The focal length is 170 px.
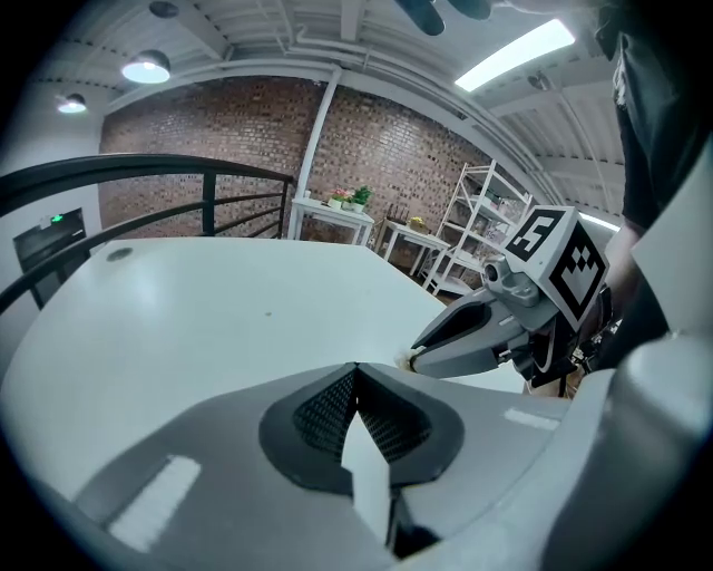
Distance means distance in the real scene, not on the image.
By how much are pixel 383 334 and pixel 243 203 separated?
2.705 metres

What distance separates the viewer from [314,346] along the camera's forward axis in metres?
0.190

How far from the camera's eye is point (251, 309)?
205mm

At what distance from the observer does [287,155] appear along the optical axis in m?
1.794

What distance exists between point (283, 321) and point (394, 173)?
2.474 m

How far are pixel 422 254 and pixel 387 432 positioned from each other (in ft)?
9.493

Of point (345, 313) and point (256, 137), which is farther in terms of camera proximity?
point (256, 137)

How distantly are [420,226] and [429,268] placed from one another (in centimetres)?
99.3

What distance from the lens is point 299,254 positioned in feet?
1.297

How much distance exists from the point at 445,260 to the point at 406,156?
1727 millimetres

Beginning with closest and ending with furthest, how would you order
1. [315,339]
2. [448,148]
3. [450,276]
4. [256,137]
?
[315,339]
[256,137]
[448,148]
[450,276]

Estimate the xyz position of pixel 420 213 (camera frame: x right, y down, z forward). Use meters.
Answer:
(0.937, -1.040, 2.345)

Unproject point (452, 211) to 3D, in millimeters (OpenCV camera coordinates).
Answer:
(1502, -1133, 2354)

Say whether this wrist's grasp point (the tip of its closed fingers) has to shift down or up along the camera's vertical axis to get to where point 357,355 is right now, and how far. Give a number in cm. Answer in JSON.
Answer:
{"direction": "down", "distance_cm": 3.6}

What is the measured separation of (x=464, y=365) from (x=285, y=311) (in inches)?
8.59

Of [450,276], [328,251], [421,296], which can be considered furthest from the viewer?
[450,276]

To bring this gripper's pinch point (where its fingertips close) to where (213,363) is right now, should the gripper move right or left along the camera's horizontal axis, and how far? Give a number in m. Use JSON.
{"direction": "left", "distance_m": 0.151}

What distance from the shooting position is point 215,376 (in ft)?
0.386

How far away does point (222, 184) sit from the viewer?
1.807 metres

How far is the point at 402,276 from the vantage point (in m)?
0.475

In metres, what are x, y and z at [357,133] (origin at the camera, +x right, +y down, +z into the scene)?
(-0.015, -1.923, 1.746)

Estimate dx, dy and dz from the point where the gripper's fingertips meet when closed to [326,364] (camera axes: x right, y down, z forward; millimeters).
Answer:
(-43, 37, 64)

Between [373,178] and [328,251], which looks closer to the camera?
[328,251]

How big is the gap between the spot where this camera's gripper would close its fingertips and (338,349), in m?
0.096

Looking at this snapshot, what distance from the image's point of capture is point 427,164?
2.001 meters

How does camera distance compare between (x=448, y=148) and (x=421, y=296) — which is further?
(x=448, y=148)

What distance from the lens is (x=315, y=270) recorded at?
35.2 centimetres
